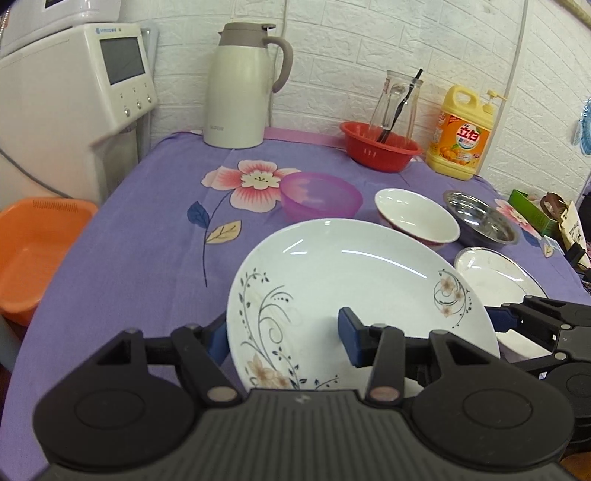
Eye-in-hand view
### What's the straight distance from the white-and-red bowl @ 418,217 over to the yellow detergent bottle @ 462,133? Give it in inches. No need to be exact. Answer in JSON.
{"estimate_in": 15}

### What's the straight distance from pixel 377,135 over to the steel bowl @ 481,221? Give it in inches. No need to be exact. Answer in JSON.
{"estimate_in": 11}

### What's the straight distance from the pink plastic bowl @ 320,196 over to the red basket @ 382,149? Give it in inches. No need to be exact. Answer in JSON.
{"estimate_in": 9}

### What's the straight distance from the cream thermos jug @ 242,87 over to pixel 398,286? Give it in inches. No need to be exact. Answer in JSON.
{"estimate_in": 18}

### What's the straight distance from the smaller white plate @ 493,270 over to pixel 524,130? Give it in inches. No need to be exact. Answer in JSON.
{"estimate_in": 29}

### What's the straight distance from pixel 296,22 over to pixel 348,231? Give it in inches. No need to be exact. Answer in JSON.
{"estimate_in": 22}

